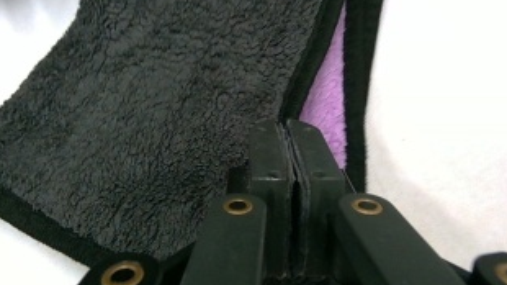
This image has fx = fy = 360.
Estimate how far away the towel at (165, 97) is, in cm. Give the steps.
Actual size ≈ 15.7 cm
Edge pixels: (10, 97), (365, 97)
Size in the image = 365 − 10 = 355 px
Distance from the camera = focal length × actual size ÷ size in the image = 360 × 15.7 ÷ 355 = 15.9 cm
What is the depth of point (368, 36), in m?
0.165
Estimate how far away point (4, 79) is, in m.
0.192
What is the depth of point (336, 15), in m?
0.157
